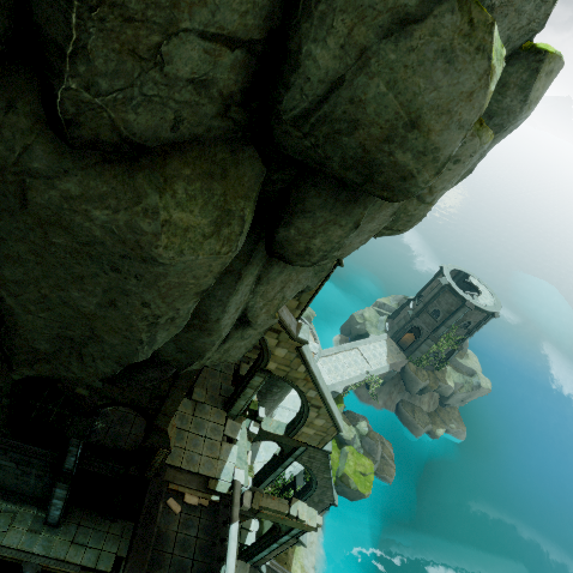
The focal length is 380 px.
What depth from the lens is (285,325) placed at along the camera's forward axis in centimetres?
1675

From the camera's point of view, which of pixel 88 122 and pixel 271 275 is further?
pixel 271 275

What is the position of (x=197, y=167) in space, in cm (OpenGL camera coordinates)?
(-94, 125, -384)

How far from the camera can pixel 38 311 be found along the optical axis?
5.18 meters

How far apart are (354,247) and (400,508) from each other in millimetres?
44765

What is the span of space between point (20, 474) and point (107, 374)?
18.0 metres

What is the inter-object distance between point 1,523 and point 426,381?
3920 cm

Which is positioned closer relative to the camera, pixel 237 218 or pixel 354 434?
pixel 237 218

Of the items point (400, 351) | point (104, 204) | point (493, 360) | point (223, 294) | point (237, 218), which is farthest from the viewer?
point (493, 360)

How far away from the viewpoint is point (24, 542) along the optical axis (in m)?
19.6

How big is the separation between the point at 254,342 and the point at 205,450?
1210cm

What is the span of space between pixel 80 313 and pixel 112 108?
10.5 feet

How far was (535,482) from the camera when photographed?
56.3 meters

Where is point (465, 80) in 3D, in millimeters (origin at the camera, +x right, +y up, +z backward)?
(1563, 1817, -3363)

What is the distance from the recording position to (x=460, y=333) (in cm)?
4384

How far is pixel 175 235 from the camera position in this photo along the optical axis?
13.2ft

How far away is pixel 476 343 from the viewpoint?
84576 mm

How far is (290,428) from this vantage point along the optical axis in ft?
74.6

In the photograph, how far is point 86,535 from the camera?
2107cm

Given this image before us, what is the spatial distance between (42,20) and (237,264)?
4.38 metres

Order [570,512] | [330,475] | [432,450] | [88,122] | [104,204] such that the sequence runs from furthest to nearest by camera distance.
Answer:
[570,512] → [432,450] → [330,475] → [104,204] → [88,122]

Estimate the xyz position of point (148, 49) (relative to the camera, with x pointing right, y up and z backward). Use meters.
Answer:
(-1.06, 1.83, -2.71)

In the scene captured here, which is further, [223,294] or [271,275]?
[271,275]
